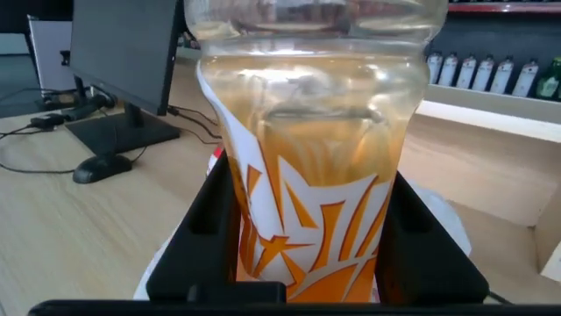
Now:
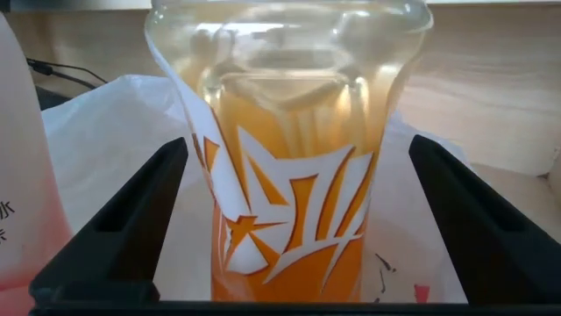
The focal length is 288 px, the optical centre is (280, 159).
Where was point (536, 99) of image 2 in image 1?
[527, 174]
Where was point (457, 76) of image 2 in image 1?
[473, 151]
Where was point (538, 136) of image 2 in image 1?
[528, 199]
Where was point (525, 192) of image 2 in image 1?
[515, 238]
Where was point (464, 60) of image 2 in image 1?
[478, 141]
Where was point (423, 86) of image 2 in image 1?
[448, 153]
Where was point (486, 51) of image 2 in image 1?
[494, 138]
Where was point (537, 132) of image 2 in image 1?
[528, 197]
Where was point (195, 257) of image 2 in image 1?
hidden
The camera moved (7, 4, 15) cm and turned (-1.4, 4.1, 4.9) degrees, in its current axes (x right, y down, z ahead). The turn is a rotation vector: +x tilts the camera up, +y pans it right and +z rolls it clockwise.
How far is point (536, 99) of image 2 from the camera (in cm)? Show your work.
In image 1: (527, 174)
Lens distortion: small
Corrected for the turn = (527, 174) rotated by (1.4, -4.1, -4.9) degrees = (493, 147)
Disparity in y = 147 - 99 = 48 px
Pixels from centre = 147 - 159 = -12 px
Depth = (focal length × move down - pixels from centre × move ahead) / disparity = (288 × 4 - (-12) × 15) / 48 = (1152 - (-180)) / 48 = 1332 / 48 = 27.8 cm
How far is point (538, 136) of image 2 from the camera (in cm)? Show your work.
In image 1: (528, 199)
Lens distortion: small
Corrected for the turn = (528, 199) rotated by (1.4, -4.1, -4.9) degrees = (496, 171)
Disparity in x = 496 - 538 = -42 px
Pixels from centre = 496 - 280 = 216 px
Depth = (focal length × move right - pixels from centre × move ahead) / disparity = (288 × 7 - 216 × 15) / (-42) = (2016 - 3240) / (-42) = -1224 / (-42) = 29.1 cm
